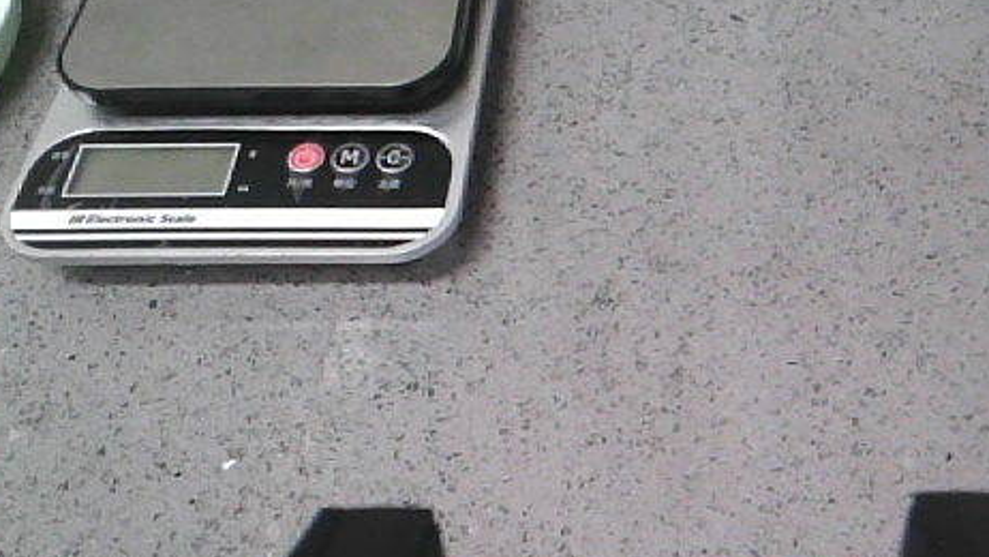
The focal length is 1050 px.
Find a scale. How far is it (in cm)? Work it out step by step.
Position in the image: (272, 63)
Edge pixels: (63, 47), (489, 44)
Apparent span = √((489 − 63)² + (47 − 44)²) = 426 px
Physical span ≈ 14.2 cm
Depth = focal length × physical span ÷ apparent span = 1050 × 14.2 ÷ 426 = 35.0 cm
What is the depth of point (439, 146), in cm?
34.4
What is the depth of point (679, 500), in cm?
29.5
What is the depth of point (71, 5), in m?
0.426
